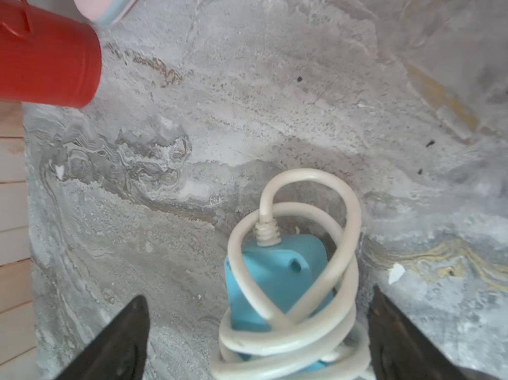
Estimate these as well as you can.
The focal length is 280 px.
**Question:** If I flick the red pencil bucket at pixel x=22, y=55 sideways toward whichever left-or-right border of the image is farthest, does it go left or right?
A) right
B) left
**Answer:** A)

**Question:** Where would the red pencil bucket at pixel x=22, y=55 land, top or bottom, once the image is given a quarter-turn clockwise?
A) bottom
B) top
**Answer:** B)

